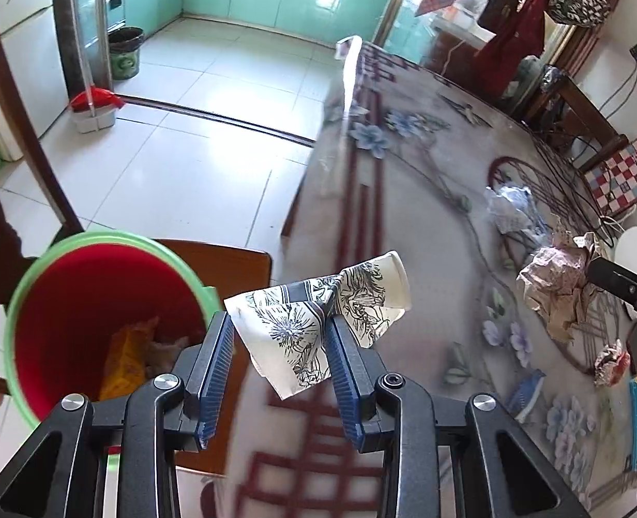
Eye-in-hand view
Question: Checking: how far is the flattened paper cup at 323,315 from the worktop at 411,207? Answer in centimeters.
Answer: approx. 25.2cm

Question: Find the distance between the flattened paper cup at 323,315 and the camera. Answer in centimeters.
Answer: approx. 11.9cm

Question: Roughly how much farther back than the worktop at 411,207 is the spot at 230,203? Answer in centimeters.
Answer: approx. 82.1cm

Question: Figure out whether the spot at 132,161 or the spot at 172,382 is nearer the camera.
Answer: the spot at 172,382

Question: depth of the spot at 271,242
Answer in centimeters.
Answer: approx. 112.9cm

